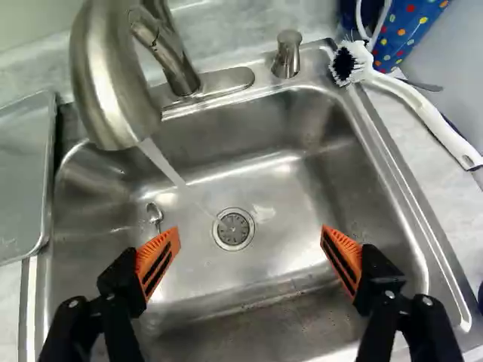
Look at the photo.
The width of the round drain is 11 cm.
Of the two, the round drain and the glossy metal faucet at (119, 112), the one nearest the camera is the glossy metal faucet.
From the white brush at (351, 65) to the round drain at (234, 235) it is 43 cm.
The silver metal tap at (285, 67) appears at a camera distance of 33 cm.
